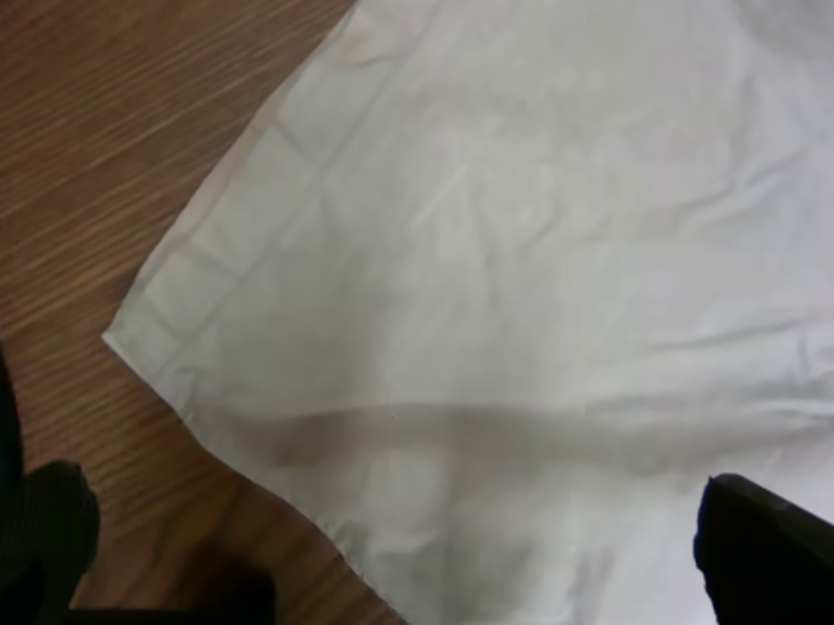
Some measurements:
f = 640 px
Q1. What's the sideways correction so the jaws line up with the cloth at pixel (589, 258)? Answer in millimetres. Digits only. Positive means right.
A1. 76

Q2. In gripper-forward terms, how far away is the cloth at pixel (589, 258) from the tips? Answer in millimetres. Digits only.
A2. 157

